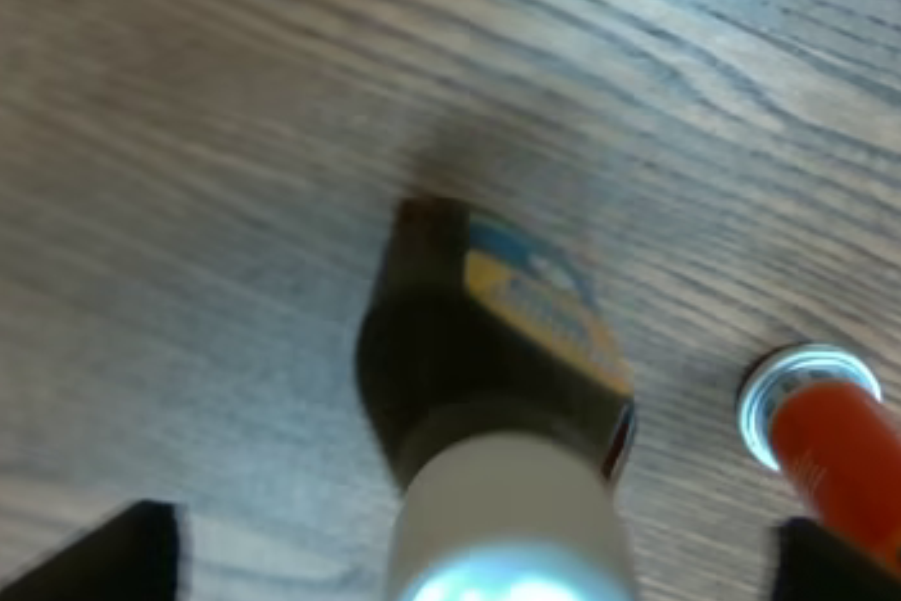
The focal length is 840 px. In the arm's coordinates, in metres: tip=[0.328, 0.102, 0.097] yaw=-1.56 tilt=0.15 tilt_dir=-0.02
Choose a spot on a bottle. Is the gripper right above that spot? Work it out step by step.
Bottle: pixel (489, 368)
Spot straight below the gripper: (466, 547)
Offset right in the picture ~ 0.003 m
Offset up in the picture ~ 0.009 m
Picture right, in the arm's axes = (cos(yaw), sin(yaw)) = (cos(-1.56), sin(-1.56)) = (0.011, -1.000)
Picture up, in the arm's axes = (-sin(yaw), cos(yaw)) = (1.000, 0.011)
Move = offset right * picture right + offset up * picture up = 0.003 * (0.011, -1.000) + 0.009 * (1.000, 0.011) = (0.009, -0.003) m
New position = tip + move = (0.328, 0.102) + (0.009, -0.003) = (0.337, 0.099) m
Distance to move = sqrt(0.009**2 + (-0.003)**2) = 0.009 m
Lined up (within 0.02 m)? 0.009 < 0.02, so yes
